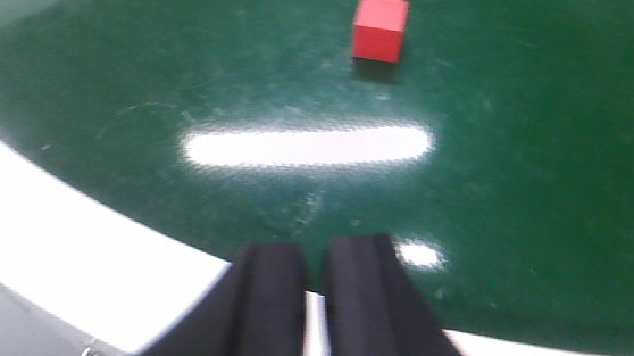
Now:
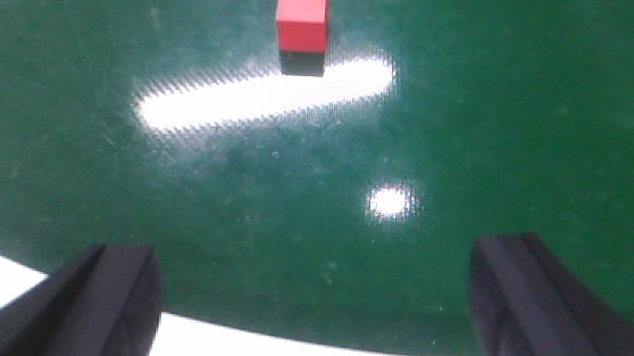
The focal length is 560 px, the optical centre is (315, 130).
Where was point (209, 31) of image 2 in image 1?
[289, 33]
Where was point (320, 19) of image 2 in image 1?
[398, 29]
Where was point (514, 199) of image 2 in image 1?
[573, 215]
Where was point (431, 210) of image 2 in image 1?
[487, 215]
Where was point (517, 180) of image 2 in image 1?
[577, 198]
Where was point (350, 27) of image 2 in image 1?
[422, 44]
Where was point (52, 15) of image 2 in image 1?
[150, 6]
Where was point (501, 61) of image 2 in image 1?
[568, 89]
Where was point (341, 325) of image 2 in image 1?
hidden
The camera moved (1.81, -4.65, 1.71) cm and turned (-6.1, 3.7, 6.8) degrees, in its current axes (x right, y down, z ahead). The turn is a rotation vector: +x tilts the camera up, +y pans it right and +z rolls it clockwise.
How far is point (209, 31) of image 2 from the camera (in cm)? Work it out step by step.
Match in image 1: (289, 33)
Lens distortion: small
Corrected for the turn = (289, 33) rotated by (6.1, -3.7, -6.8) degrees = (236, -24)
Shift in y = -24 - 31 = -55 px
Pixels from centre = -24 - 130 = -154 px
Depth = (focal length × move down - pixels from centre × move ahead) / shift = (560 × (-4.65) - (-154) × 1.71) / (-55) = (-2604 - (-263.34)) / (-55) = -2340.66 / (-55) = 42.6 cm
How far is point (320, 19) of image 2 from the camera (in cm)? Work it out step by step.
Match in image 1: (398, 29)
Lens distortion: small
Corrected for the turn = (398, 29) rotated by (6.1, -3.7, -6.8) degrees = (347, -40)
Shift in y = -40 - 19 = -59 px
Pixels from centre = -40 - 130 = -170 px
Depth = (focal length × move down - pixels from centre × move ahead) / shift = (560 × (-4.65) - (-170) × 1.71) / (-59) = (-2604 - (-290.7)) / (-59) = -2313.3 / (-59) = 39.2 cm
